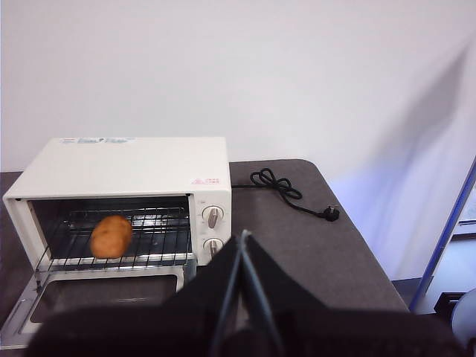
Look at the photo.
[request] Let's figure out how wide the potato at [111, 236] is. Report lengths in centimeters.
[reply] 6.5 centimeters.
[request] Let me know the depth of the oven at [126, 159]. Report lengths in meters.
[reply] 0.637 meters.
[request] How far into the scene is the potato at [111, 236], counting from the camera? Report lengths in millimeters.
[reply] 564 millimeters.
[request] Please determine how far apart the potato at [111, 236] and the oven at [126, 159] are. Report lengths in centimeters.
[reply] 15.2 centimeters.
